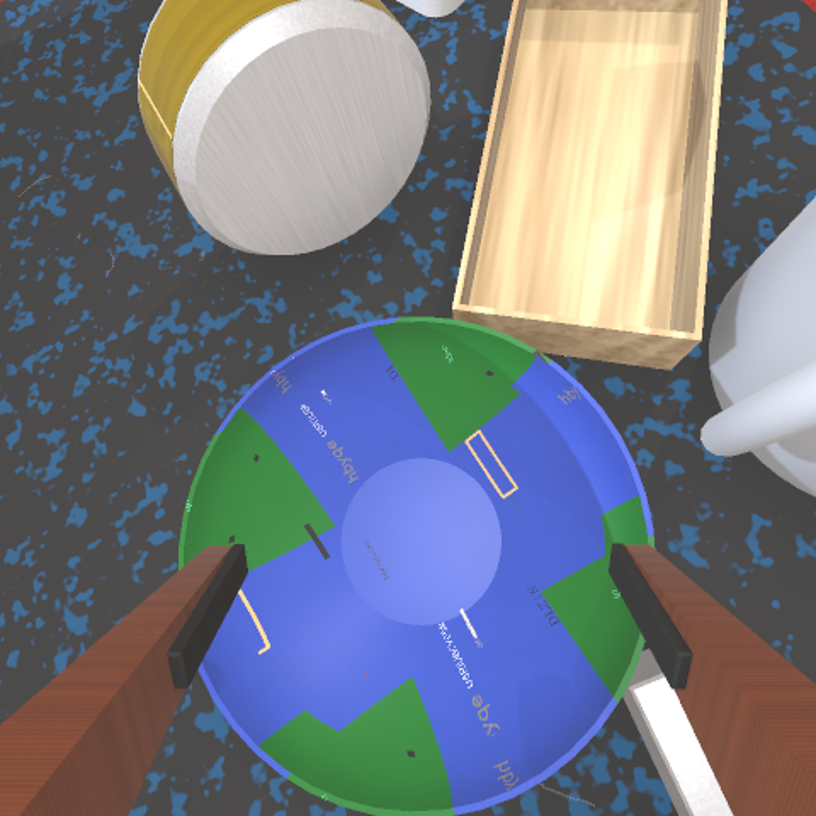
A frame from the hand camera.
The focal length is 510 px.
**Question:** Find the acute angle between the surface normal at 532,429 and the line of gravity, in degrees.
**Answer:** Roughly 40 degrees

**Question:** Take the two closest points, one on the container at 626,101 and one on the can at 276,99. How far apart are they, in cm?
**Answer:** Roughly 2.0cm

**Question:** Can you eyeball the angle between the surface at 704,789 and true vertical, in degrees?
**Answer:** Roughly 90 degrees

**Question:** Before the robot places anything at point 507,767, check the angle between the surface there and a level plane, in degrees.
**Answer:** Roughly 64 degrees

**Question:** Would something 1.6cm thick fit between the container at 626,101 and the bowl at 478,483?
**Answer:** No

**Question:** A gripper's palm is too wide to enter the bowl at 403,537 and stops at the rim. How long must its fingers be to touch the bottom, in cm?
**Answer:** Roughly 3.3cm

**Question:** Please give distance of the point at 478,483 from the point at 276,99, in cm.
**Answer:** Roughly 12.5cm

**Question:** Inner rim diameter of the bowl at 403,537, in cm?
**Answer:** Roughly 12.2cm

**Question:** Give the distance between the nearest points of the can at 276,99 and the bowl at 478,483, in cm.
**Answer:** Roughly 4.8cm

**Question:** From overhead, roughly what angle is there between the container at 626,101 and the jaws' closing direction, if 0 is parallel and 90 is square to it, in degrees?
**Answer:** Roughly 78 degrees

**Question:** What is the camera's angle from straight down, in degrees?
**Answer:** Roughly 17 degrees

